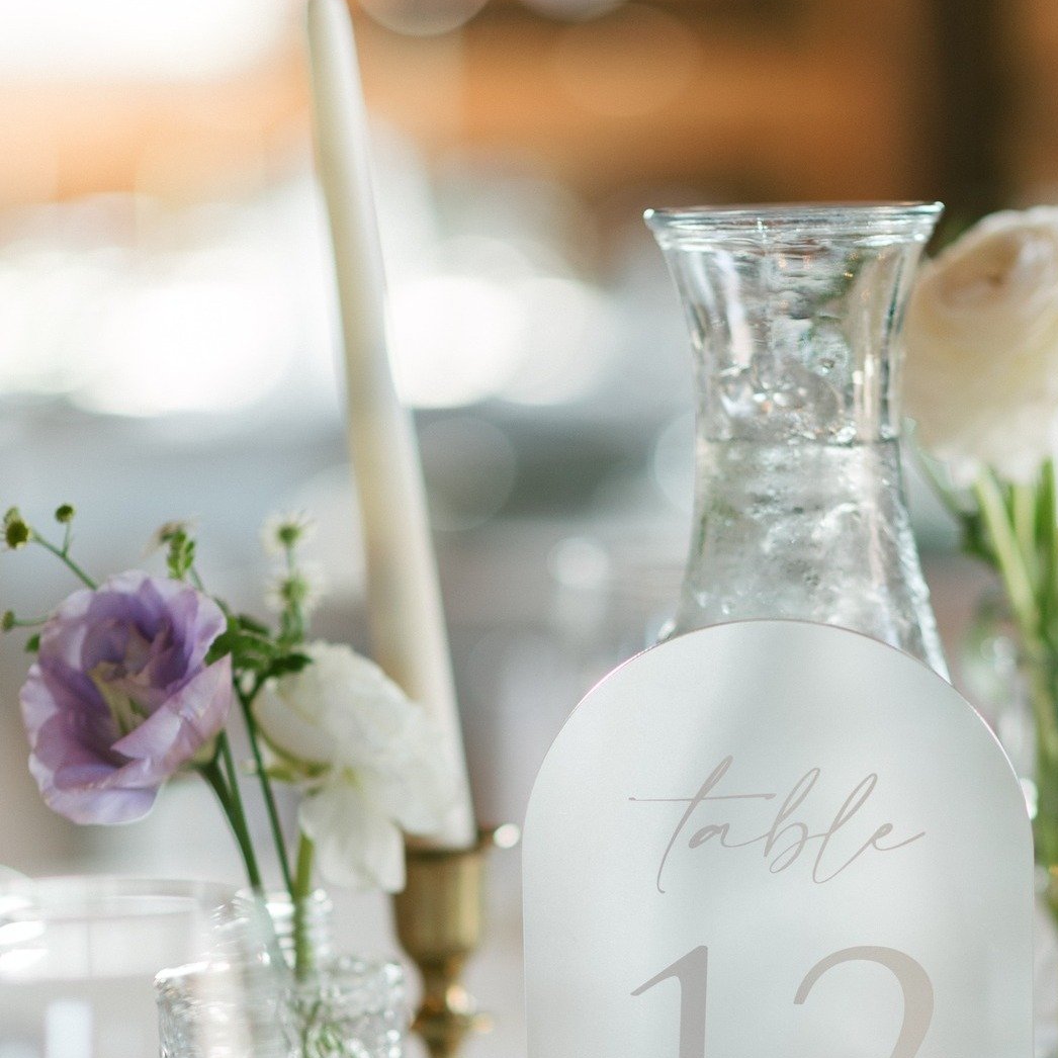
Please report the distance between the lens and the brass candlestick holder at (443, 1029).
roughly 88.7 centimeters
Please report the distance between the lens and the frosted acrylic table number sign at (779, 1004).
roughly 73.3 centimeters
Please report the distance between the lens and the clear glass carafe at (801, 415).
roughly 75.5 centimeters
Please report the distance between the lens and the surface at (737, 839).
roughly 73.4 centimeters
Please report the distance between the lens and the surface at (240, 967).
roughly 67.1 centimeters
